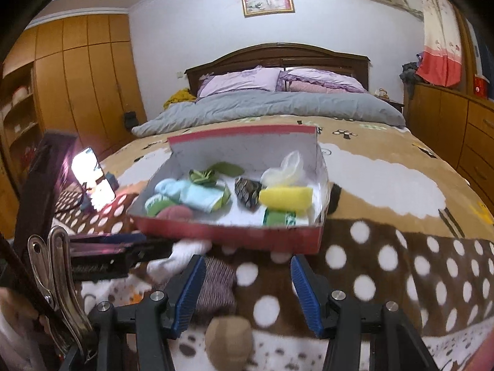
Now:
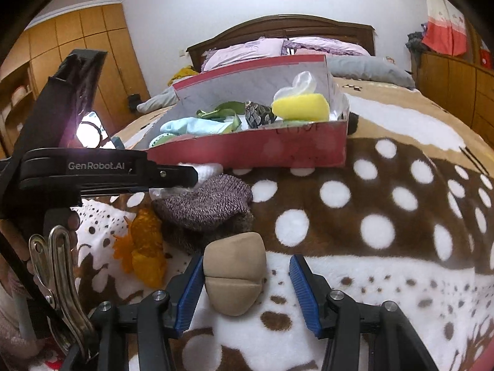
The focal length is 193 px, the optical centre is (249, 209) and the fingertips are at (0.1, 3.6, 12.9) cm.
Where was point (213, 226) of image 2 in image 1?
[207, 312]
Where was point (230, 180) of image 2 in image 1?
[219, 267]
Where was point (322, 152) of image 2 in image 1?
[299, 245]
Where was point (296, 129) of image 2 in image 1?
[276, 229]
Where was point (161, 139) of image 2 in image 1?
[156, 204]
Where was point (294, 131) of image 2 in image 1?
[276, 231]
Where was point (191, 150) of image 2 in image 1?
[184, 229]
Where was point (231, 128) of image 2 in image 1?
[222, 202]
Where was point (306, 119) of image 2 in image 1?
[288, 210]
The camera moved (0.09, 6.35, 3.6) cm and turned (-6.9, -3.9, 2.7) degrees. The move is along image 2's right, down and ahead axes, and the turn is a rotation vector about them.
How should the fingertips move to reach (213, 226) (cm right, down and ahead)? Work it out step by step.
In image 1: (207, 312)
Lens distortion: too large to triangulate
Depth by eye ≈ 12.4 cm
Right of the camera = (x − centre x) × depth / focal length = (213 − 249) × 12.4 / 193 = -2.3 cm
Down from the camera = (y − centre y) × depth / focal length = (226 − 209) × 12.4 / 193 = 1.1 cm
From the fingertips = (right, down, depth) − fingertips = (-2.3, 1.1, 12.4) − (0.1, 3.6, 12.9) = (-2.4, -2.5, -0.5) cm
If I closed now, would that point be between the fingertips? no
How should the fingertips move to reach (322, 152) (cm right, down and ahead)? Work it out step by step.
In image 1: (299, 245)
Lens distortion: too large to triangulate
Depth by eye ≈ 16.3 cm
Right of the camera ≈ 6.7 cm
Down from the camera ≈ -5.2 cm
From the fingertips = (right, down, depth) − fingertips = (6.7, -5.2, 16.3) − (0.1, 3.6, 12.9) = (6.6, -8.8, 3.4) cm
If I closed now, would that point be between the fingertips? no
